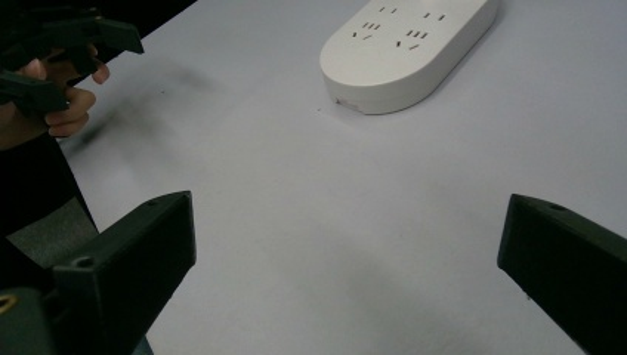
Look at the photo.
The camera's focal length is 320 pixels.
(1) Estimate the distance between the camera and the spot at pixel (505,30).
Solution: ~26.3 centimeters
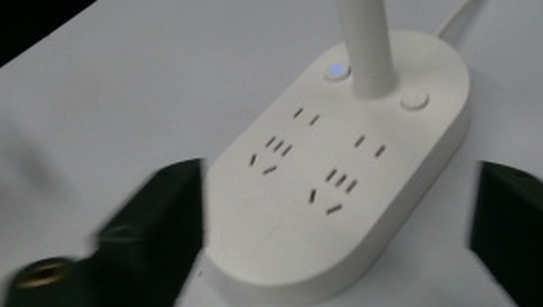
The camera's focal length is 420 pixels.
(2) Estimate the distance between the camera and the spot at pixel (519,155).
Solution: ~21.1 centimeters
